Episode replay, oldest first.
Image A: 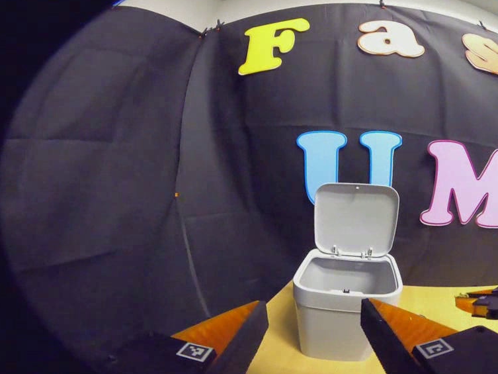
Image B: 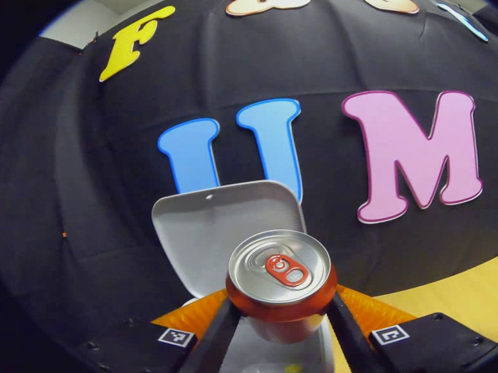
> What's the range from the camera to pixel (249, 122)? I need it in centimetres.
41.3 centimetres
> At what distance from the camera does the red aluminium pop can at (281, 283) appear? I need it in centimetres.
10.0 centimetres
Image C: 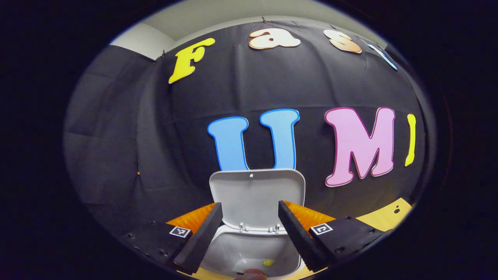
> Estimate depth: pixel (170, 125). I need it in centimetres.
53.9 centimetres
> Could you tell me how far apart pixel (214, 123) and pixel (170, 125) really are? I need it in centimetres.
27.9 centimetres
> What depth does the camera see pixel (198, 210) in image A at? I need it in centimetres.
88.9 centimetres
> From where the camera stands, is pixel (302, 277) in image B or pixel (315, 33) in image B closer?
pixel (302, 277) in image B
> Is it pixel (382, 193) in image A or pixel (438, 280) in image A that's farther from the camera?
pixel (438, 280) in image A
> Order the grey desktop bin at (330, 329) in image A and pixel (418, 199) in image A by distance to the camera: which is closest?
the grey desktop bin at (330, 329) in image A
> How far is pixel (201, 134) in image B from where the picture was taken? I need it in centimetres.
44.5 centimetres
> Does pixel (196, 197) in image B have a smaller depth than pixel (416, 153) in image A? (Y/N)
Y
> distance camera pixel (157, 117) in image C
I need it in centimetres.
55.2 centimetres
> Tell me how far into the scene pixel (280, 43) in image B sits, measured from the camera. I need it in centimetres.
37.5 centimetres
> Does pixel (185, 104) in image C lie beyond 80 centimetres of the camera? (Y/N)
N
